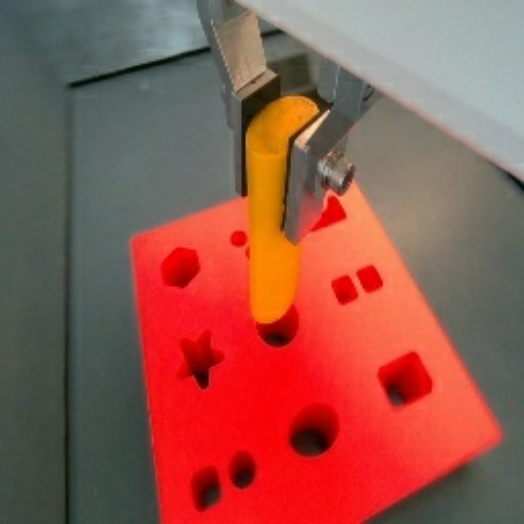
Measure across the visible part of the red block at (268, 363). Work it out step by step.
True size ≈ 23.5 cm
Edge pixels: (146, 378), (449, 343)
Apparent size = √((449 − 146)² + (378 − 343)²) = 305 px
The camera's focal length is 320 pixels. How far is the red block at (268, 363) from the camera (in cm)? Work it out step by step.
Distance = focal length × true size / apparent size = 320 × 23.5 / 305 = 24.7 cm
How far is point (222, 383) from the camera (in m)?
0.238
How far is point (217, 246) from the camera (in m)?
0.298
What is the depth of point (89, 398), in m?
0.285
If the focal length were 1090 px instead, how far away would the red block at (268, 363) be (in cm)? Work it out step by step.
Distance = focal length × true size / apparent size = 1090 × 23.5 / 305 = 84.0 cm
